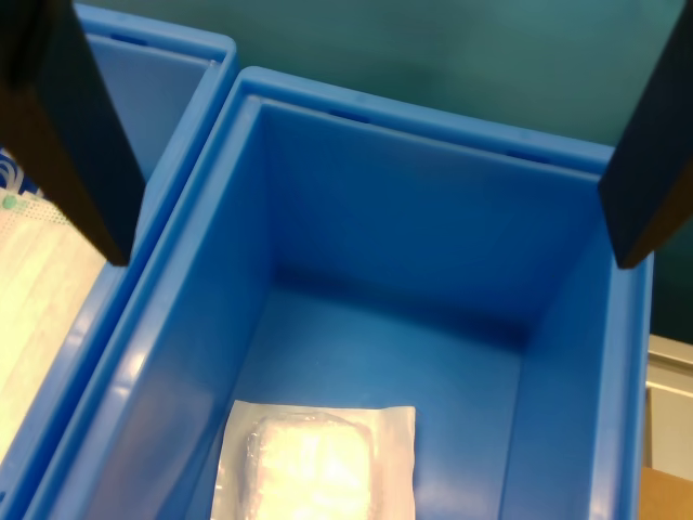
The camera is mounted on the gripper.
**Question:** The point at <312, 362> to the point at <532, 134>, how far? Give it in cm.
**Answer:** around 15.8 cm

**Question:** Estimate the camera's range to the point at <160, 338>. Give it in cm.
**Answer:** around 20.3 cm

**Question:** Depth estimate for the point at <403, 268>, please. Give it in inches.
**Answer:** around 12.6 in

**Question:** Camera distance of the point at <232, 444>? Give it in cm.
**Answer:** around 30.3 cm

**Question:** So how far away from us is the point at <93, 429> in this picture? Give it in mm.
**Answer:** around 186 mm

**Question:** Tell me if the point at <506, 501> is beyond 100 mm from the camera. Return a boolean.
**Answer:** true

